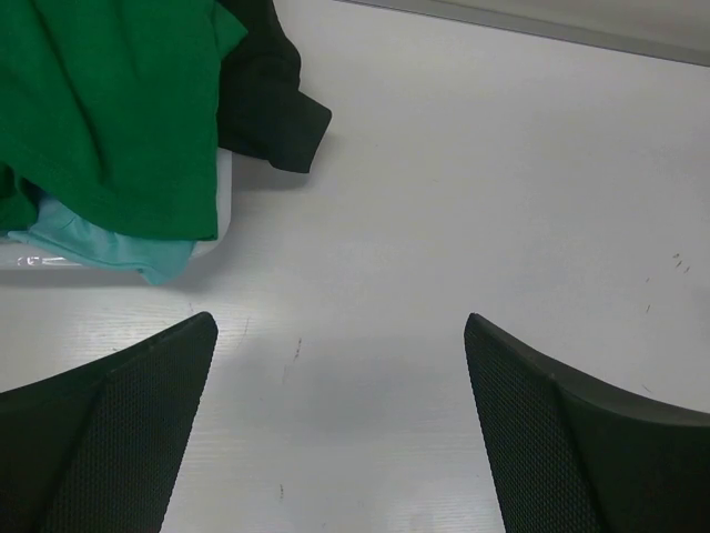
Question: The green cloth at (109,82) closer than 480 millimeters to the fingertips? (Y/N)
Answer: Y

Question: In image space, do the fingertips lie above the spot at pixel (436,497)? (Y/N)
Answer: Y

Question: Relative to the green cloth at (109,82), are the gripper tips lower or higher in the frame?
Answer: lower

